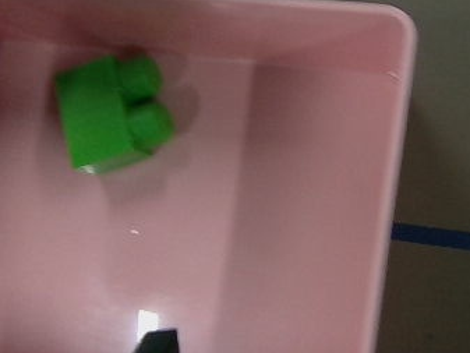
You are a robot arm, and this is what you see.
**How much jaw opening does the green block require, in cm?**
5.4 cm

**Estimate how far from the lens the green block is. Give it in cm.**
38.5 cm

